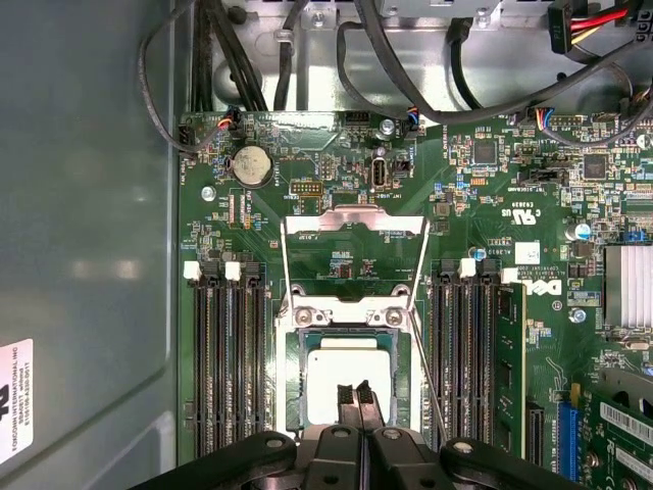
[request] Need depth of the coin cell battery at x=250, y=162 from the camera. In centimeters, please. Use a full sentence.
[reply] The scene depth at the coin cell battery at x=250, y=162 is 20.7cm.
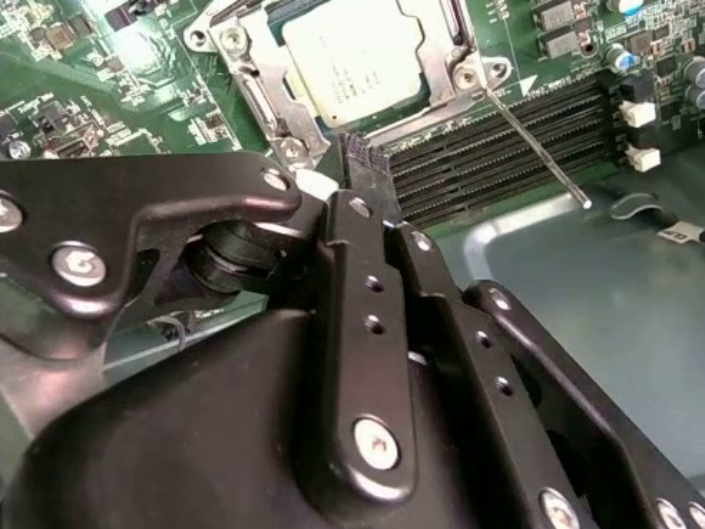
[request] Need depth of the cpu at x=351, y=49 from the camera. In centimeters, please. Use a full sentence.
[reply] The scene depth at the cpu at x=351, y=49 is 19.3cm.
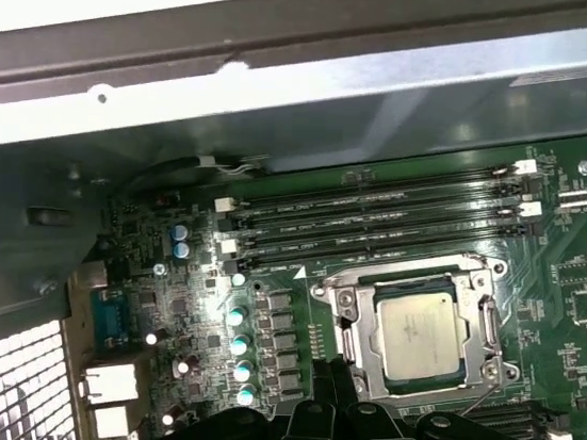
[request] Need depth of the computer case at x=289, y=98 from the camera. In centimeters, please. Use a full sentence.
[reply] The scene depth at the computer case at x=289, y=98 is 7.3cm.
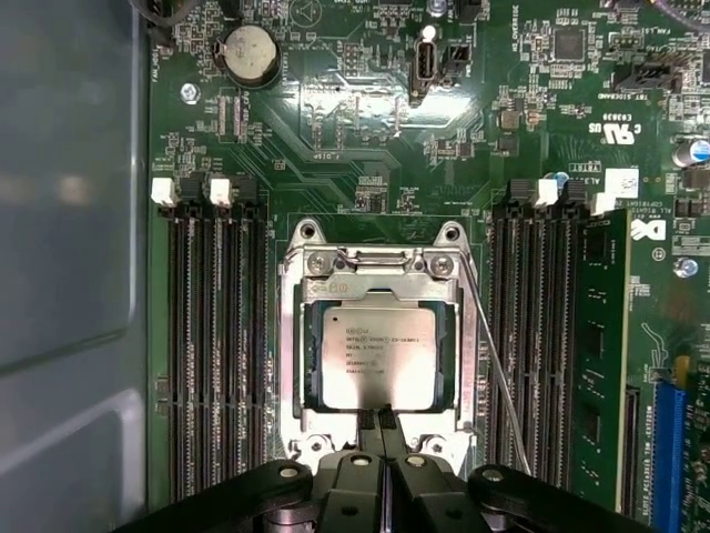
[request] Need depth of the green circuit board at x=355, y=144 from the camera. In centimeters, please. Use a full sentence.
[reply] The scene depth at the green circuit board at x=355, y=144 is 16.9cm.
